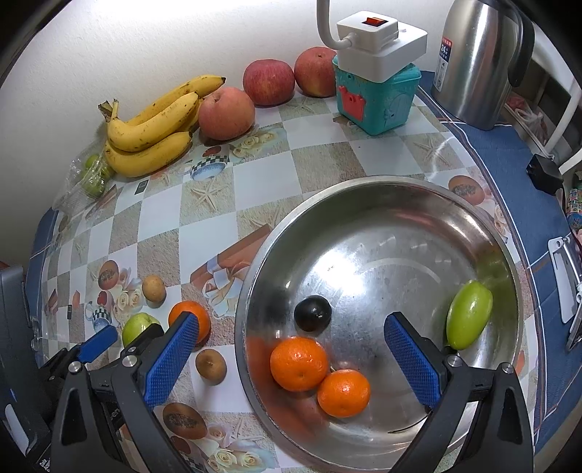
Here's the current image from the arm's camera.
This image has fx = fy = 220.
distance camera the dark fruit at (313, 313)
(in cm) Roughly is fine. Reply in plain English.
In this image, the depth of the dark fruit at (313, 313) is roughly 15 cm.

I want the depth gap: how far behind the green fruit at (469, 315) is the steel bowl at (364, 182), in cm? Roughly is fine. Reply in plain English.
From the camera, the steel bowl at (364, 182) is more distant than the green fruit at (469, 315) by 5 cm.

Between point (121, 115) and the teal box at (375, 95), which is further from where the shot was taken? Reply in plain English.
Between the teal box at (375, 95) and point (121, 115), the one lying at greater depth is point (121, 115).

what is distance of point (127, 390) to the camera
(in cm) Roughly is fine. Reply in plain English.
Point (127, 390) is at a depth of 5 cm.

Distance of point (339, 109) from the lens, in cm? Roughly is fine. Reply in plain English.
In this image, the depth of point (339, 109) is roughly 24 cm.

